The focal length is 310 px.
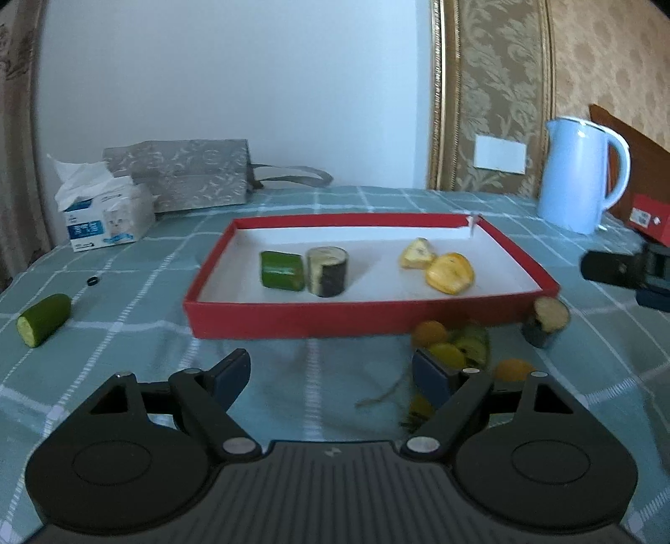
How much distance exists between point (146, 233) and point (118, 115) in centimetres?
56.9

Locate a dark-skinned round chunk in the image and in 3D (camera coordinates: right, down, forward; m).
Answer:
[327,271], at (-0.004, -0.006, 0.264)

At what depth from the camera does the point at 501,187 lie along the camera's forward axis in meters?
0.773

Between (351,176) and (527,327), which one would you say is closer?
(527,327)

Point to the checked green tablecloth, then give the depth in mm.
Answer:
(138,293), 281 mm

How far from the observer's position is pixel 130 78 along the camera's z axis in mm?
619

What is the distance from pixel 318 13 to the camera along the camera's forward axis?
60.3cm

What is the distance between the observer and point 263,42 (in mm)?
632

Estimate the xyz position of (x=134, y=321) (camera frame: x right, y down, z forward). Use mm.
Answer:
(-178, 38, 241)

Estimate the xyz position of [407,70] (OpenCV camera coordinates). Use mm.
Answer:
(203, -564, 693)

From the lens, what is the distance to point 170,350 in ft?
0.698

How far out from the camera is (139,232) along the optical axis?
0.410 m

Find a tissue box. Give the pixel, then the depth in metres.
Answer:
(107, 218), 0.370 metres

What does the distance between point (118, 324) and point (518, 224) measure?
606 mm

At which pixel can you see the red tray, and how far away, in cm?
[293, 320], 22.0 cm

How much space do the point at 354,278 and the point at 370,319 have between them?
0.296 feet

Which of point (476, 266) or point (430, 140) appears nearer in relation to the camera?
point (476, 266)

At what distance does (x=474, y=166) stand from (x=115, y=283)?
829 millimetres

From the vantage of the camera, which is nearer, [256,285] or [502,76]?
[256,285]

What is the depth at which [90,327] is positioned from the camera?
0.750ft

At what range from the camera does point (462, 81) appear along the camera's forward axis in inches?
24.94
